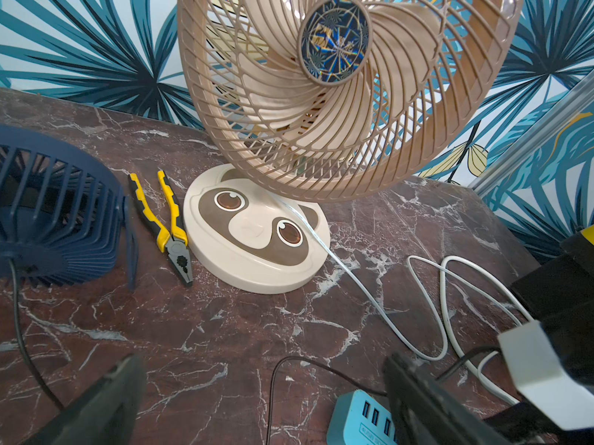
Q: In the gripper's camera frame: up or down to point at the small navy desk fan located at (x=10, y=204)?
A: up
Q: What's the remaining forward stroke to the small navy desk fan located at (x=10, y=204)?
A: 8.8 centimeters
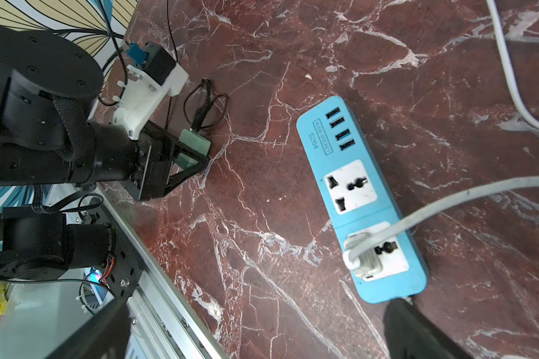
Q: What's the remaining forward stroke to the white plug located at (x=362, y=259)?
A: 8.6 centimeters
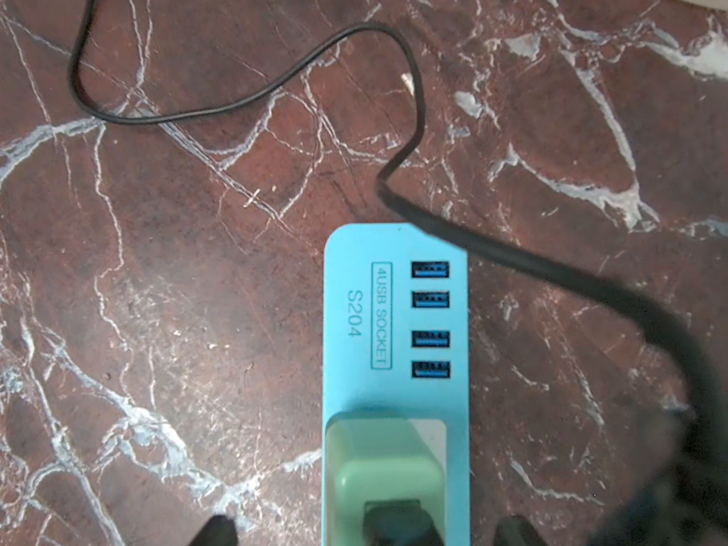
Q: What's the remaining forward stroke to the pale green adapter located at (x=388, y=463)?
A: 1.8 centimeters
